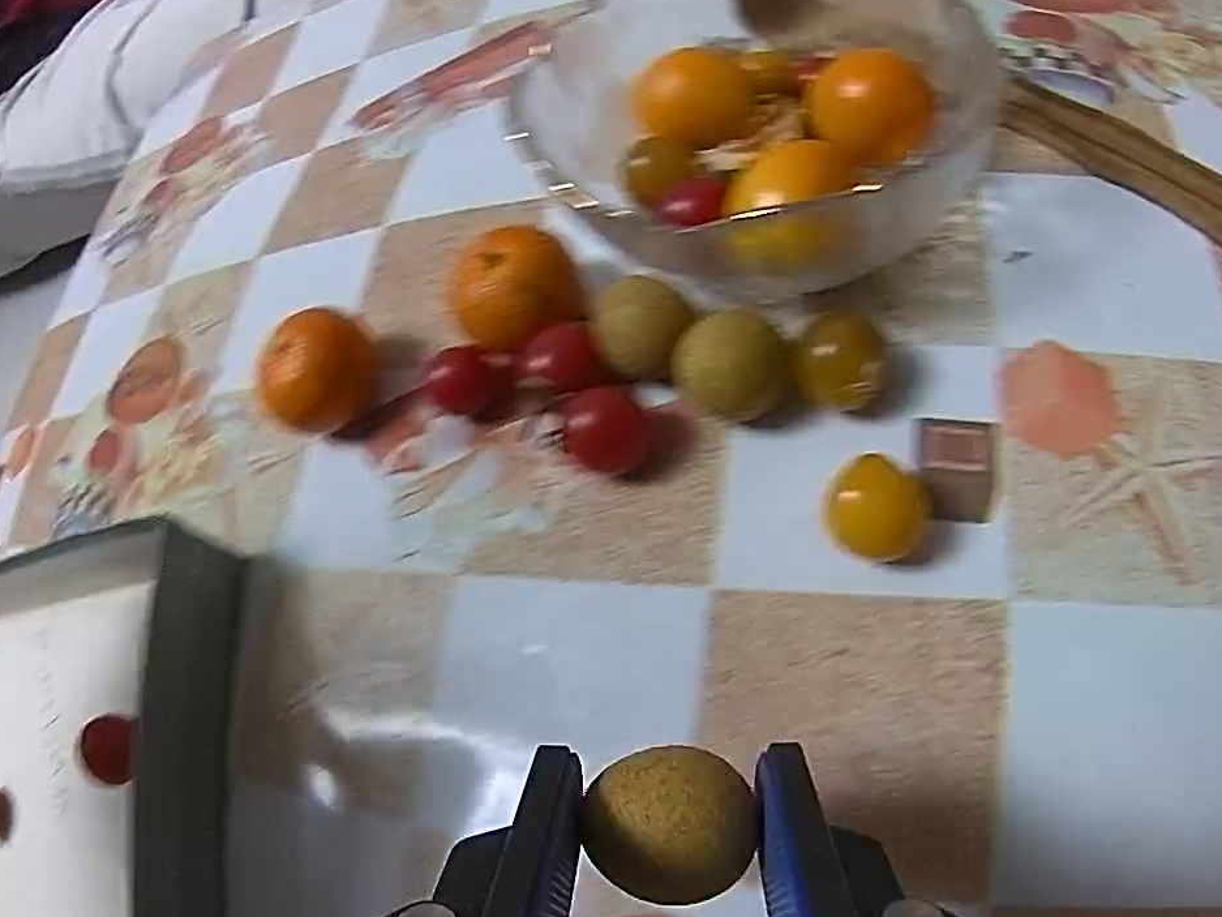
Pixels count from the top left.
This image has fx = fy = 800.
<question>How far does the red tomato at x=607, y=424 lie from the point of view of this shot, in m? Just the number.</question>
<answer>0.182</answer>
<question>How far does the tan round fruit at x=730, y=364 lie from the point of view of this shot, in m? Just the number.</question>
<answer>0.175</answer>
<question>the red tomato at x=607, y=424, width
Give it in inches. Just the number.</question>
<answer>0.8</answer>
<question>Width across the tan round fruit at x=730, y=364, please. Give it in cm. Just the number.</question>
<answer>2.7</answer>
